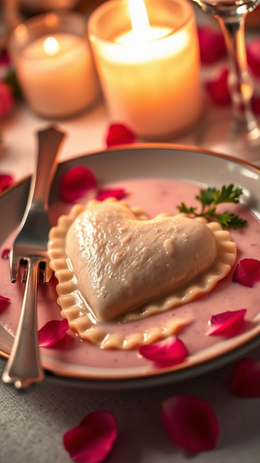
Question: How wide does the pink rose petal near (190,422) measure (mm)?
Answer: 35

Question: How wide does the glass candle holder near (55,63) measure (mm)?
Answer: 64

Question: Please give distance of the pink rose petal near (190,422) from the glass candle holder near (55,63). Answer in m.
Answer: 0.349

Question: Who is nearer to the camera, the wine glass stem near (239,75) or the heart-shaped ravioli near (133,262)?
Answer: heart-shaped ravioli

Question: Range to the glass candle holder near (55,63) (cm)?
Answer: 68.3

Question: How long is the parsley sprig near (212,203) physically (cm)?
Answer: 4.4

